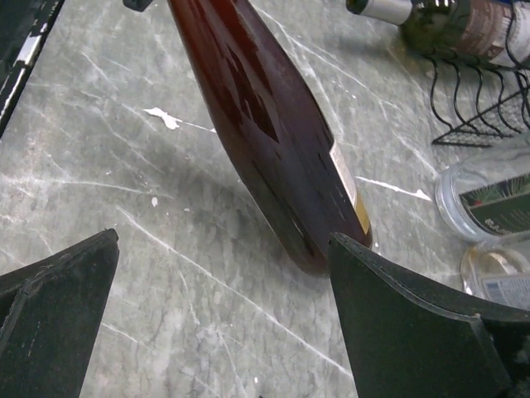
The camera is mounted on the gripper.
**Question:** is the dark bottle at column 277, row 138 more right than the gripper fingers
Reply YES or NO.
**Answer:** YES

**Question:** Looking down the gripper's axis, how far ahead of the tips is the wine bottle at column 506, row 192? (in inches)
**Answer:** Close to 5.3 in.

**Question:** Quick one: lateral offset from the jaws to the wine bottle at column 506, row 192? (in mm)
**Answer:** Something like 259 mm right.

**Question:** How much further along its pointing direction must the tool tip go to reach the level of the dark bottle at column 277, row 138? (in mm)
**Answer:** It's 95 mm.

